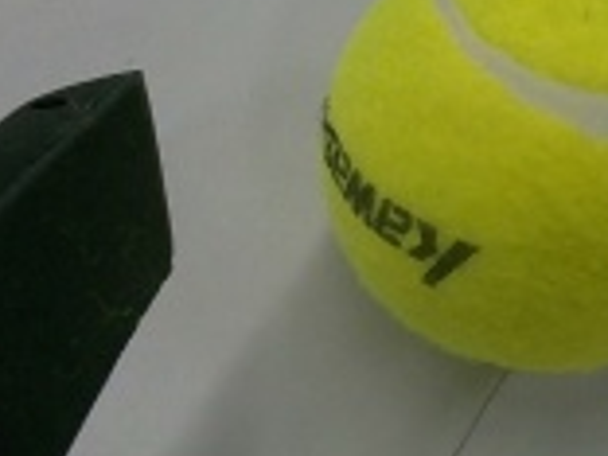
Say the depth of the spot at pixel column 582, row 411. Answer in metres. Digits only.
0.141
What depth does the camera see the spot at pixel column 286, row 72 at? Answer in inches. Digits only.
6.5
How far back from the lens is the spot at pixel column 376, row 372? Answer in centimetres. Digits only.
14.4
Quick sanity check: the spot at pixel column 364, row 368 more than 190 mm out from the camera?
no
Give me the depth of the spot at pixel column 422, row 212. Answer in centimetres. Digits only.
10.2
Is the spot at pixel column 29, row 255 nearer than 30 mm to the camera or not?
no
